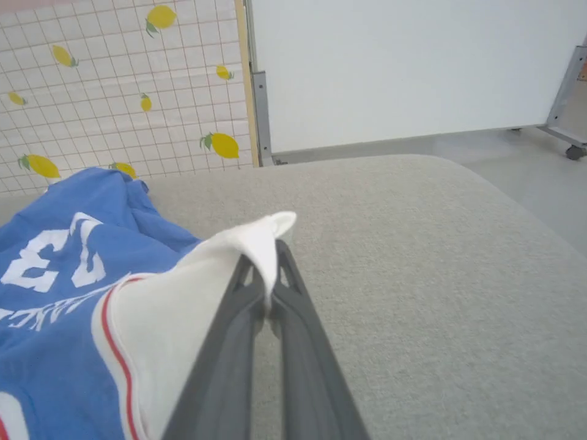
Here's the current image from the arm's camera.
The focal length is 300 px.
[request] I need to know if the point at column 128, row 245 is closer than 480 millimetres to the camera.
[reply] yes
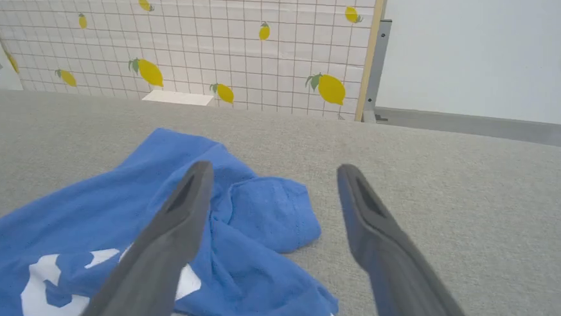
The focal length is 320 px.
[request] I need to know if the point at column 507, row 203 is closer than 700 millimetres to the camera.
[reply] yes
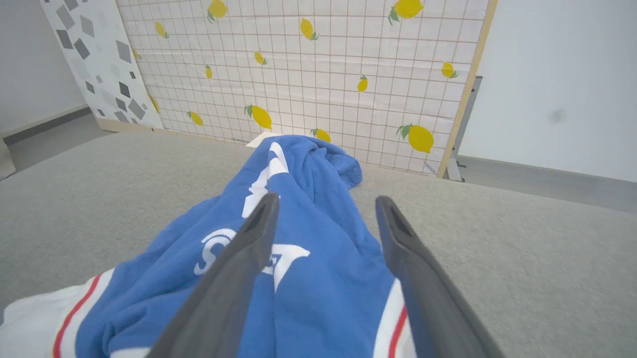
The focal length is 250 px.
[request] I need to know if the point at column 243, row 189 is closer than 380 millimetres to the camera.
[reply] yes
